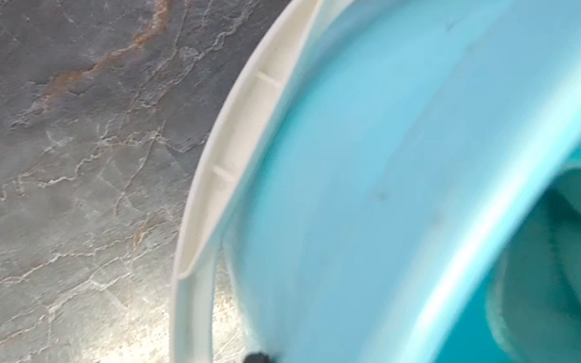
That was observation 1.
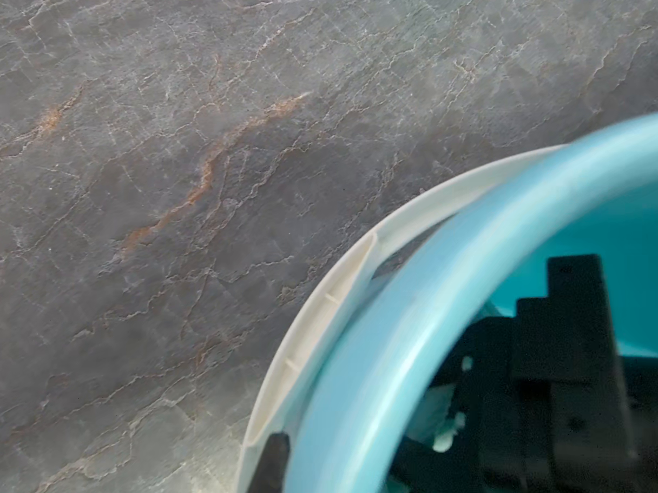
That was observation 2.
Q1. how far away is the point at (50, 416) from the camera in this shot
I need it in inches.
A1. 8

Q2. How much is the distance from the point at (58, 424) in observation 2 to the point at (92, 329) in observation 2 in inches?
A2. 2

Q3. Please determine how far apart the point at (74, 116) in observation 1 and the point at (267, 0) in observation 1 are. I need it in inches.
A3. 5

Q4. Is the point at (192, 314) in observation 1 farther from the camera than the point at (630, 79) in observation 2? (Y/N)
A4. N.

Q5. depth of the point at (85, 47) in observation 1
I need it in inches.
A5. 9

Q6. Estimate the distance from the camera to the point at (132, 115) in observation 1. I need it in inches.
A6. 9

